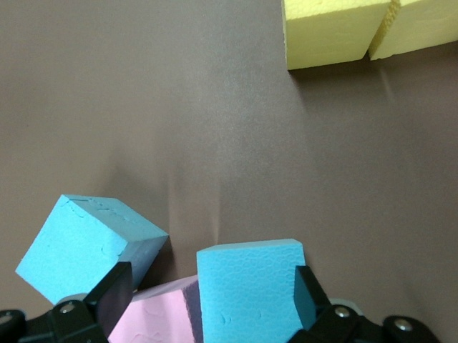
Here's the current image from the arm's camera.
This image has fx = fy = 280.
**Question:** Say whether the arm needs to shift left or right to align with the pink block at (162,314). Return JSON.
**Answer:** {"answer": "left"}

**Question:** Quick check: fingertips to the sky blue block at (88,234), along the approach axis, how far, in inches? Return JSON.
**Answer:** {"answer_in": 0.4}

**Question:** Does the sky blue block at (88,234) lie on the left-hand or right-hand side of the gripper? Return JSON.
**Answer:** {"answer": "left"}

